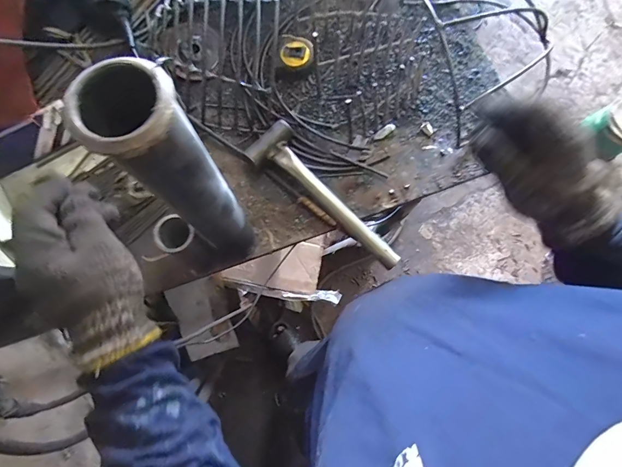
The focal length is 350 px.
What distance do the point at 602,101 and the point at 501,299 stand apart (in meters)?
1.729

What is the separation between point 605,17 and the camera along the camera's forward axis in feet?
5.177

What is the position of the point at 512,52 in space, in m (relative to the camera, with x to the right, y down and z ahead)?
(0.895, -0.807, 1.543)

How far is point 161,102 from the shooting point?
0.579ft

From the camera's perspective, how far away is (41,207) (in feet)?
0.923

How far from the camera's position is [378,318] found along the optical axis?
1.141 ft

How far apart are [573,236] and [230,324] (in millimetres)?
899

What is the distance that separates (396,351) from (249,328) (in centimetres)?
98.6

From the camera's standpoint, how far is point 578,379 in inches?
7.80

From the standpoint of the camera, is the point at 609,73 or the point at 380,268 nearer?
the point at 380,268

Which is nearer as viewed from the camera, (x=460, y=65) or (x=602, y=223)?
(x=602, y=223)

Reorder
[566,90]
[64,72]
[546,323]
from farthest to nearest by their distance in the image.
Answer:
[566,90]
[64,72]
[546,323]

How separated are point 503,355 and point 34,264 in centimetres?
34.6

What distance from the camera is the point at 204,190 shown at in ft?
0.868

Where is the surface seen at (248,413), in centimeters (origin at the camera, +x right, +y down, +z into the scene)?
(-22.5, 65.0, 125.0)

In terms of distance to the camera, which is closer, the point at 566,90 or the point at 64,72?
the point at 64,72

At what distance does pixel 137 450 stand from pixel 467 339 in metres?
0.264

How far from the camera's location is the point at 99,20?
0.491 metres

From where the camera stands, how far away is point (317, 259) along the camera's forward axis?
1.093 meters

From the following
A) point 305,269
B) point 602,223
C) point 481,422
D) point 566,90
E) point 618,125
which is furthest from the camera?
point 566,90

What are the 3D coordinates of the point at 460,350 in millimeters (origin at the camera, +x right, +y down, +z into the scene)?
(111, 87, 258)

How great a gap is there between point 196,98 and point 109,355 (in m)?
0.368

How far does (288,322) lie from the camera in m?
1.296
